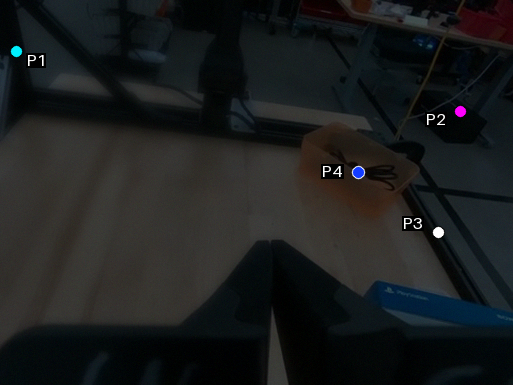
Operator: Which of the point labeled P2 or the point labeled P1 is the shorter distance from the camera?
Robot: point labeled P1
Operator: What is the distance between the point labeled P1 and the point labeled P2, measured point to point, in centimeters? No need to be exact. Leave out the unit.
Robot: 297
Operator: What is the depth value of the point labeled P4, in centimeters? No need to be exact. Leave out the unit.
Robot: 58
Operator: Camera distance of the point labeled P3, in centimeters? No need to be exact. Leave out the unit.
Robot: 58
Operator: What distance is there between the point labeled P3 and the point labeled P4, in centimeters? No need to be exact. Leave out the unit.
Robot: 16
